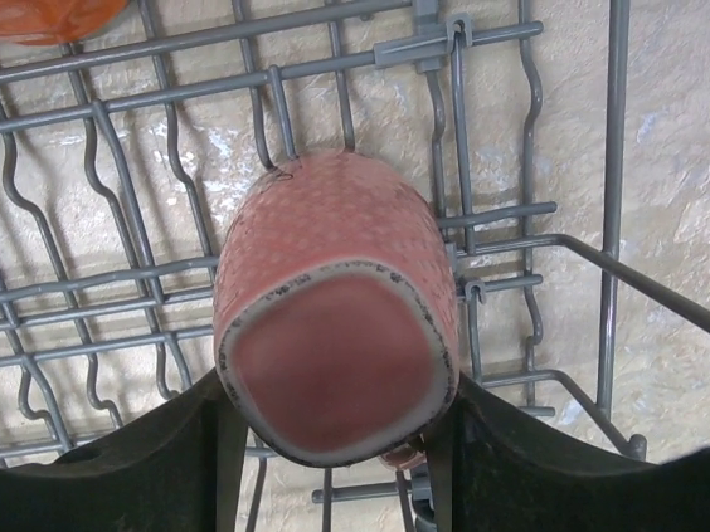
Operator: Sweeping your eyes across the image from right to left, which do you reach first, the orange mug near (24, 22) or the pink ceramic mug near (335, 302)?
Robot: the pink ceramic mug
Operator: Exchanging the pink ceramic mug near (335, 302) with the orange mug near (24, 22), does the orange mug near (24, 22) travel toward the image's left or right side?
Robot: right
Operator: If you spun the picture half a turn, which of the orange mug near (24, 22) or the pink ceramic mug near (335, 302) would sit higher in the frame?
Robot: the pink ceramic mug
Operator: If you index the photo as a matrix with rows counted from the top, does the pink ceramic mug near (335, 302) sit in a later row than the orange mug near (24, 22)?
Robot: yes
Operator: First claim: the pink ceramic mug near (335, 302) is nearer the camera than the orange mug near (24, 22). Second claim: the orange mug near (24, 22) is nearer the camera than the pink ceramic mug near (335, 302). Which is false, the first claim or the second claim?
Robot: the second claim
